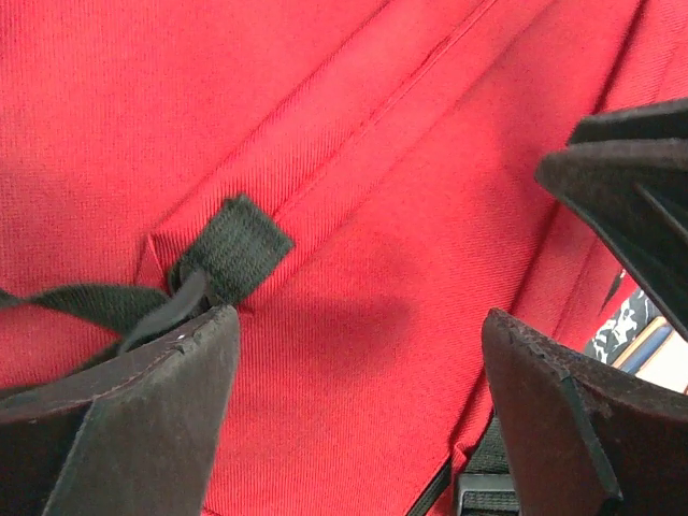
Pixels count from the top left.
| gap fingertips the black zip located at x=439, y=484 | 4.2 inches |
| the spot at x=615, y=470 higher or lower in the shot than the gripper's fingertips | lower |
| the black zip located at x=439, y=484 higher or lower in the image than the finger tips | lower |
